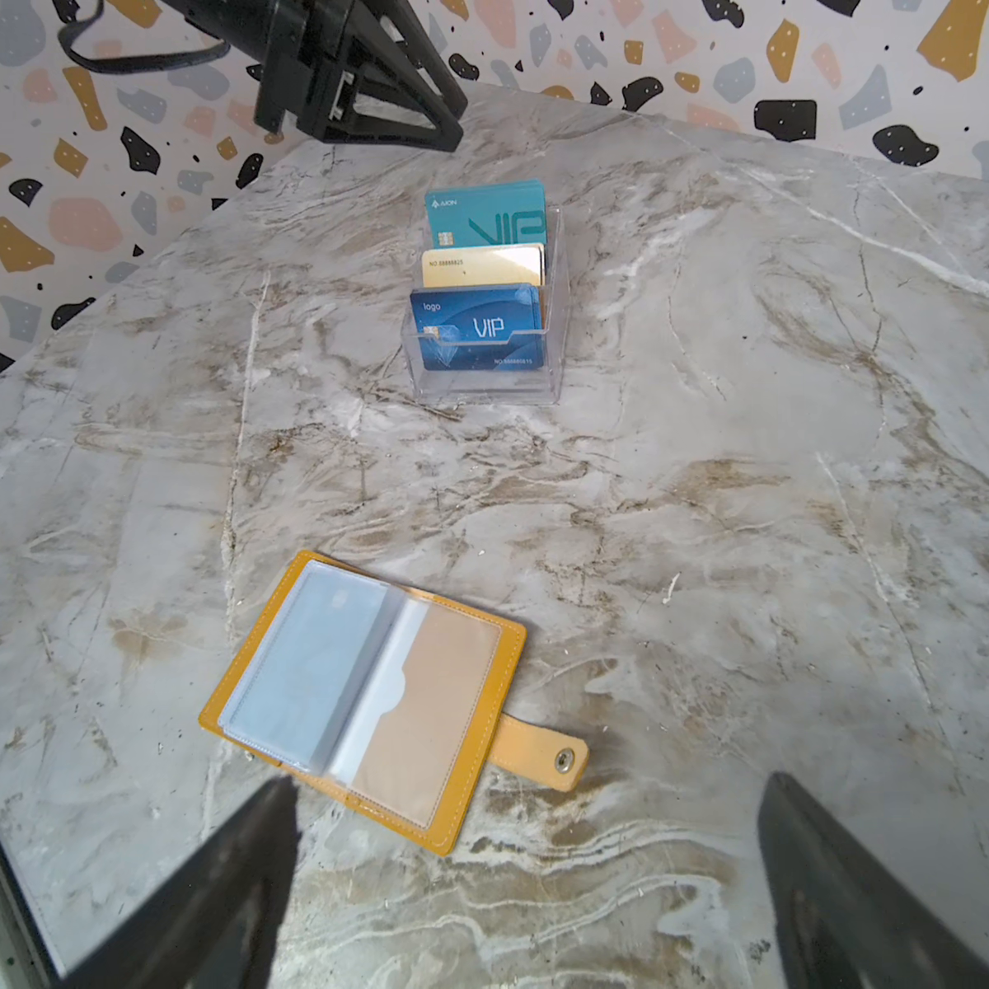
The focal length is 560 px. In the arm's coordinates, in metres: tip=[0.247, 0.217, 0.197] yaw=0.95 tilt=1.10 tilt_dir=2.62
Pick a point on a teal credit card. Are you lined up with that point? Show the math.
Teal credit card: at (483, 214)
Spot straight below the gripper: (602, 868)
Offset right in the picture ~ -0.048 m
Offset up in the picture ~ 0.359 m
Picture right, in the arm's axes = (cos(yaw), sin(yaw)) = (cos(0.95), sin(0.95)) = (0.582, 0.813)
Picture up, in the arm's axes = (-sin(yaw), cos(yaw)) = (-0.813, 0.582)
Move = offset right * picture right + offset up * picture up = -0.048 * (0.582, 0.813) + 0.359 * (-0.813, 0.582) = (-0.320, 0.170) m
Goal = tip + move = (0.247, 0.217) + (-0.320, 0.170) = (-0.073, 0.387) m
Length of the move = sqrt((-0.320)**2 + 0.170**2) = 0.362 m
Lined up (within 0.02 m)? 0.362 >= 0.02, so no
